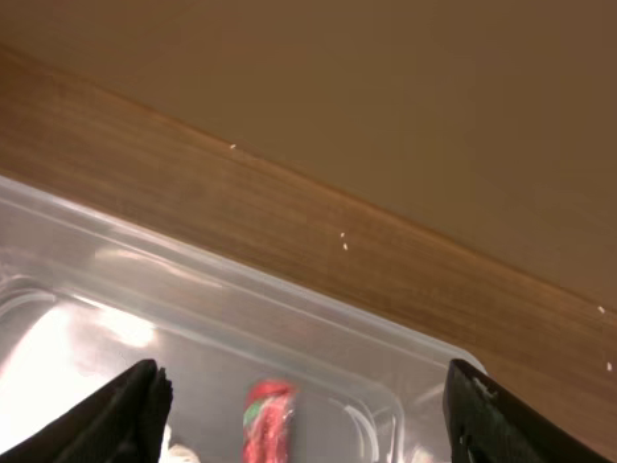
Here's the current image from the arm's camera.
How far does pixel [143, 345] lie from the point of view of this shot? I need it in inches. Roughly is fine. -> Approx. 12 inches.
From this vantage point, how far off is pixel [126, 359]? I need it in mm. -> Approx. 286 millimetres.
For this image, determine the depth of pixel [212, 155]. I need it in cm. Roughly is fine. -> Approx. 41 centimetres.
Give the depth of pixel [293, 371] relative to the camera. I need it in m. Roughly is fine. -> Approx. 0.31 metres.
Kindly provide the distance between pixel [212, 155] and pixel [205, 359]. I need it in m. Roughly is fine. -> Approx. 0.19 metres.
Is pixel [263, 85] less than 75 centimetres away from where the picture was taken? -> Yep.
